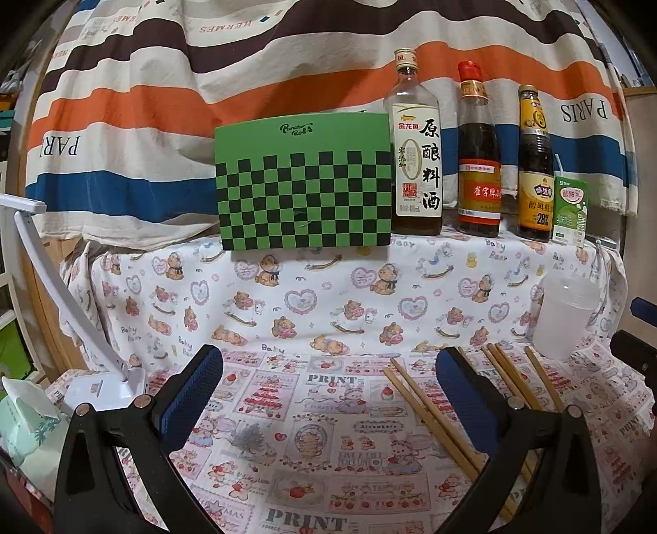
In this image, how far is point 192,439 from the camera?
16.9cm

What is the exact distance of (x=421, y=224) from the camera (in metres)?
0.289

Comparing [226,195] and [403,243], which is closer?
[226,195]

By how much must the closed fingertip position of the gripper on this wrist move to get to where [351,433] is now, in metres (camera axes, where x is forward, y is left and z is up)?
(0.060, -0.022, -0.106)

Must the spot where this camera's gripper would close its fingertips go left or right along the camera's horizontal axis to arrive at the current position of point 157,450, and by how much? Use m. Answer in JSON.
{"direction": "left", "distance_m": 0.045}

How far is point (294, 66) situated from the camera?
239 mm

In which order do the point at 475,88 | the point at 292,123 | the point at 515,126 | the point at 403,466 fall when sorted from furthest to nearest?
the point at 515,126, the point at 475,88, the point at 292,123, the point at 403,466

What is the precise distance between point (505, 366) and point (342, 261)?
24.8 cm

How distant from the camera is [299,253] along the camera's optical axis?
0.271 meters

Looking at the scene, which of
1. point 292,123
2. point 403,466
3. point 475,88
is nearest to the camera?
point 403,466

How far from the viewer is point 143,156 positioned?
24.5 cm

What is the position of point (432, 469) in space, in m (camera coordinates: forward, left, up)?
(0.141, -0.083, -0.153)

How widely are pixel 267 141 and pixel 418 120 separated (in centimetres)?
17.6

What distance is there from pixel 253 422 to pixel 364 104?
43.7 centimetres

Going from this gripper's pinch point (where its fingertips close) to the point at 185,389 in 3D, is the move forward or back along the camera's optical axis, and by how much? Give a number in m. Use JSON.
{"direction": "back", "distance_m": 0.060}

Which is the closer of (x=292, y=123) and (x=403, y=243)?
(x=292, y=123)

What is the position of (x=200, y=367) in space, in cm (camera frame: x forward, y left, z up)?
(8.4, 4.9, -3.6)

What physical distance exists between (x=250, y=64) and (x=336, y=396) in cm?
41.0

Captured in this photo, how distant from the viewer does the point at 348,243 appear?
0.808 feet

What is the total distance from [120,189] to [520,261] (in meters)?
0.558

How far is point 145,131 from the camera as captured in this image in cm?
22.2

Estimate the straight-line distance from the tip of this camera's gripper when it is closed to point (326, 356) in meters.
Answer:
0.191

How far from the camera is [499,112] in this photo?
0.831 ft

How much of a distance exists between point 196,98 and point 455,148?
35.7 centimetres

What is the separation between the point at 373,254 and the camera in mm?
270

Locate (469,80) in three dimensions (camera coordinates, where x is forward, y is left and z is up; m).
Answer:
(0.228, -0.195, 0.266)

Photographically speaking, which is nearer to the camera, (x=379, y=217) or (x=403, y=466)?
(x=403, y=466)
